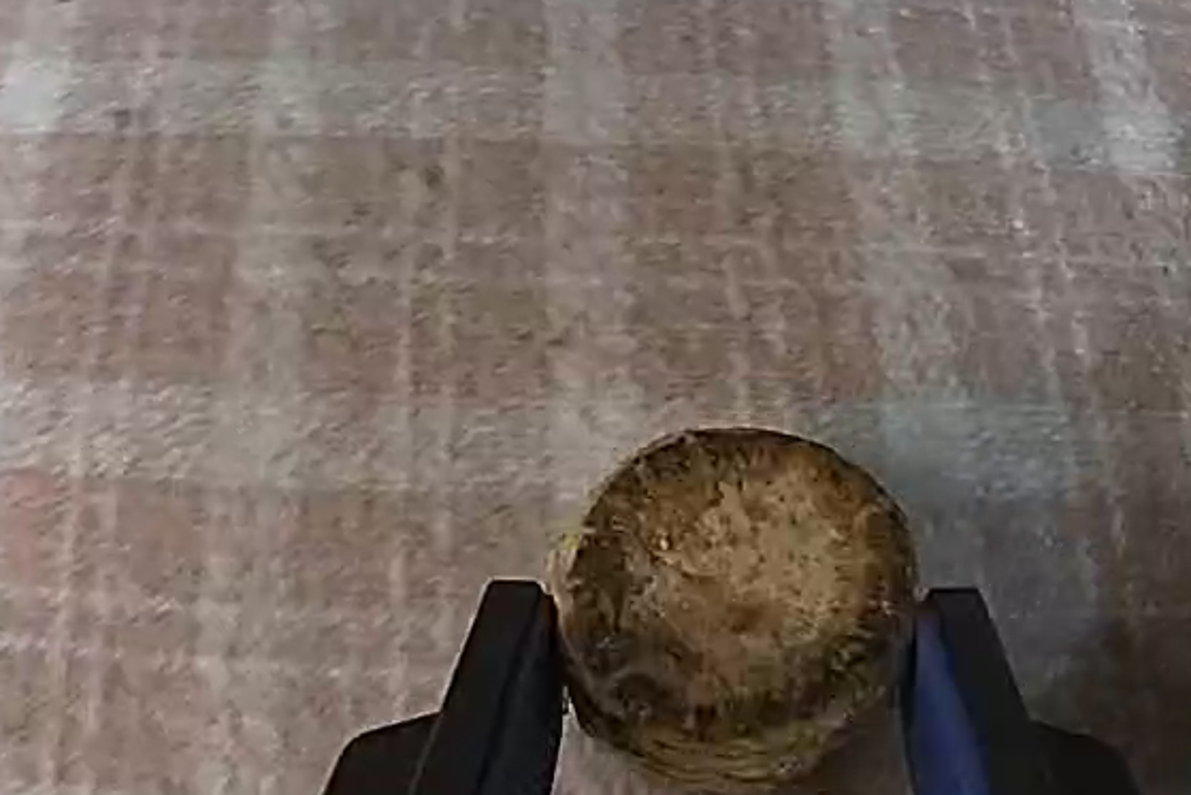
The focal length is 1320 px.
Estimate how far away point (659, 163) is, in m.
0.169
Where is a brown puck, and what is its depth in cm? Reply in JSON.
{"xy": [733, 587], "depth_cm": 11.5}
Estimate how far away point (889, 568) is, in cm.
11.7
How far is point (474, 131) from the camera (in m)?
0.169
